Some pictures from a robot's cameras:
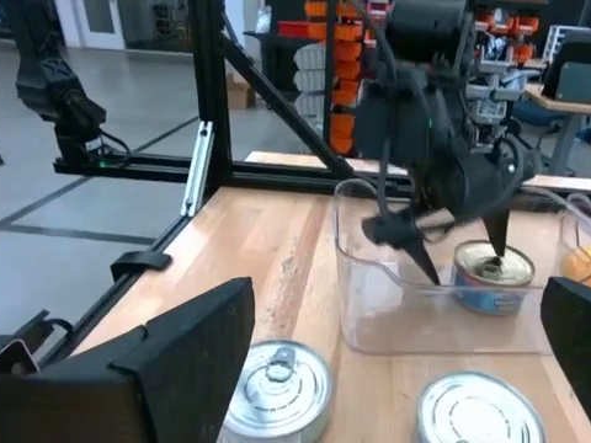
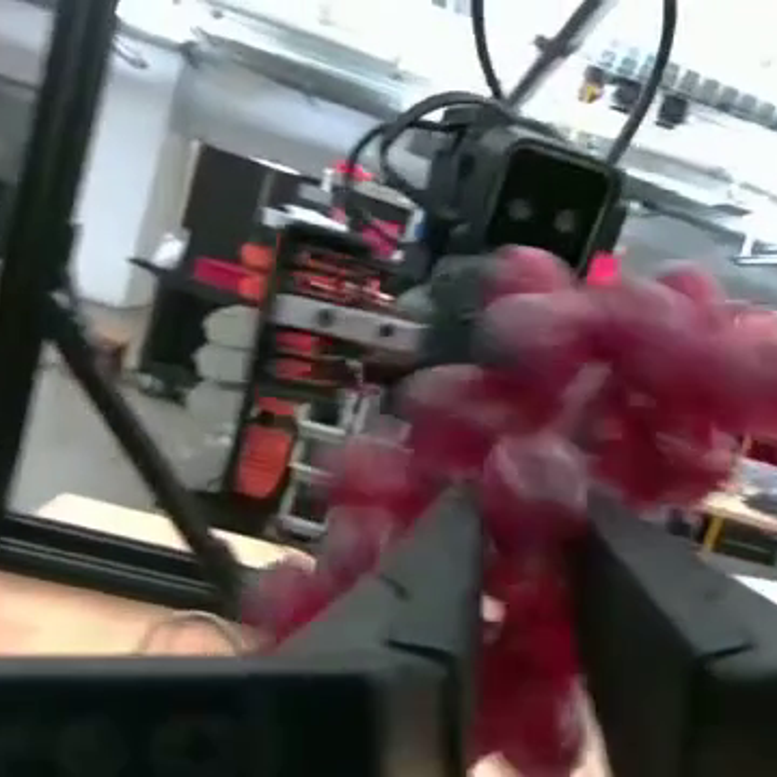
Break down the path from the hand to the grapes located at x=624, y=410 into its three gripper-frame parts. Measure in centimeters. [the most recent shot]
1.8 cm right / 1.1 cm up / 1.4 cm forward
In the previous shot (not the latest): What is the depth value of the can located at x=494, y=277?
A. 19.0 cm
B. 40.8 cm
B.
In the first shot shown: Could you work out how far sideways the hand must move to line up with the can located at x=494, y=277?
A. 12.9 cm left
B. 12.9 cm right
B.
